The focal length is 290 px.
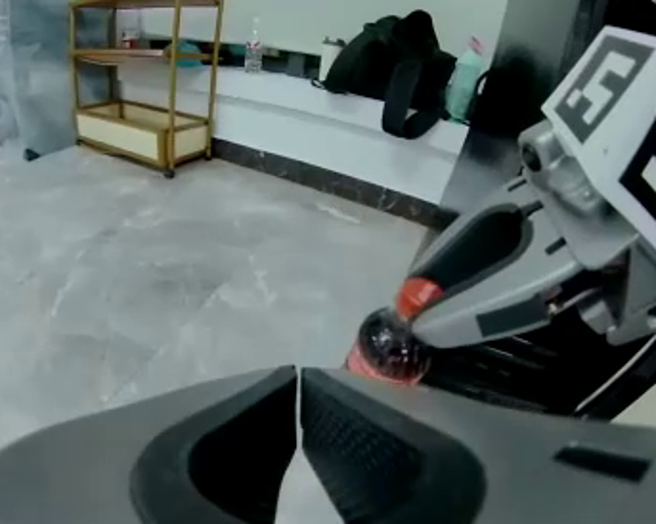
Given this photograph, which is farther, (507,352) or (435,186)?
(435,186)

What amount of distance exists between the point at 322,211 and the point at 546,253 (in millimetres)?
939

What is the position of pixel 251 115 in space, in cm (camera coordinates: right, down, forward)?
(-31.0, -60.1, 106.8)

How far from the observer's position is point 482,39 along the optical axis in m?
0.838

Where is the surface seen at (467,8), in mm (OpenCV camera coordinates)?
(545, -909, 788)

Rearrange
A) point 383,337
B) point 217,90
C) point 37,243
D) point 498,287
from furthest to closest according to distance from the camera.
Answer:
point 217,90
point 37,243
point 383,337
point 498,287

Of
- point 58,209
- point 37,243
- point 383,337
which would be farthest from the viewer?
point 58,209

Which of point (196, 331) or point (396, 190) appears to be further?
point (396, 190)

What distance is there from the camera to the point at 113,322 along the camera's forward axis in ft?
1.646

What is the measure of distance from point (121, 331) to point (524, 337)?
0.776 m

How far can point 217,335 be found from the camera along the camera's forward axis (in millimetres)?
553

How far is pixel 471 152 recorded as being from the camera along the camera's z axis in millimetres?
542

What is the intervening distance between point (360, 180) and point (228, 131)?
619mm

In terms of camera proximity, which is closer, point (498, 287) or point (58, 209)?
point (498, 287)

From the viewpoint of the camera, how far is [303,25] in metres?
0.973

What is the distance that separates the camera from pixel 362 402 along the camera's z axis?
8.5 centimetres

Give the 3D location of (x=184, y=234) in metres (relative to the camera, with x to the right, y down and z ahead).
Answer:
(-0.412, -0.074, 0.769)

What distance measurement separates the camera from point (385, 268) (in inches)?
33.56

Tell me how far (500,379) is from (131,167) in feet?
4.688

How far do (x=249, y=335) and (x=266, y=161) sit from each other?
2.741 feet

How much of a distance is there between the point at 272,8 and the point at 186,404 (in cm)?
143.8

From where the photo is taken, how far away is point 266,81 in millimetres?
971

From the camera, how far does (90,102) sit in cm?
104.9
